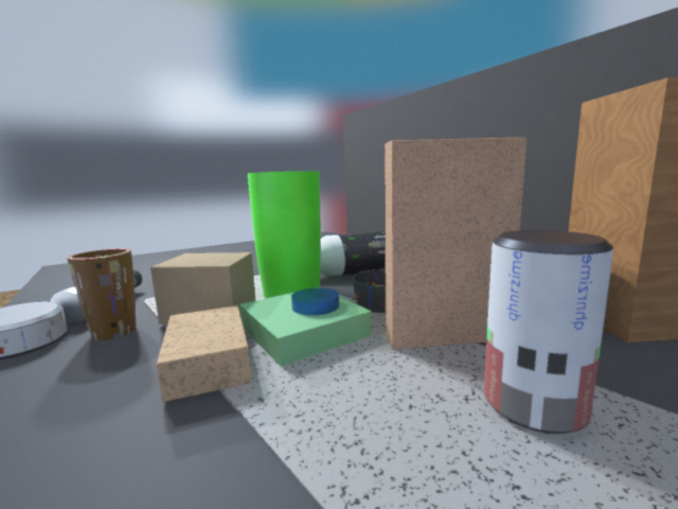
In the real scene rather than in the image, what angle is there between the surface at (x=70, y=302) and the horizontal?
90 deg
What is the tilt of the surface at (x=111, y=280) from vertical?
4 deg
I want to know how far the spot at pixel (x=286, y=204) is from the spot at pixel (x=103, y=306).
23.5 centimetres
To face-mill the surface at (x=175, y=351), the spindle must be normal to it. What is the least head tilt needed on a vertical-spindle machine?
0 deg
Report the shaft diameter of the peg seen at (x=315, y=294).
5.2 centimetres
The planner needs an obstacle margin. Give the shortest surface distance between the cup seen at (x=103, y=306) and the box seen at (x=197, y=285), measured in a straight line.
2.0 centimetres
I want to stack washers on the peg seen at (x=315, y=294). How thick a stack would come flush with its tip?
1.4 centimetres
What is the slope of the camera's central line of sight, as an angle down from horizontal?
12 deg
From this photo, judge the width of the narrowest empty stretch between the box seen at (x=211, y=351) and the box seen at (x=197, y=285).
2.7 centimetres
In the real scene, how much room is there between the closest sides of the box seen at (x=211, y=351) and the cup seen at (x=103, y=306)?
7.7 centimetres
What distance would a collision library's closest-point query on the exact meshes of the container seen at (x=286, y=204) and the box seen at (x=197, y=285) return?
1.3 centimetres
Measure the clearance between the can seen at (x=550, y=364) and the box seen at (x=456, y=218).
6.3 centimetres
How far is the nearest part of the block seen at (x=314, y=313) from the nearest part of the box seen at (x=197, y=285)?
1.0 centimetres
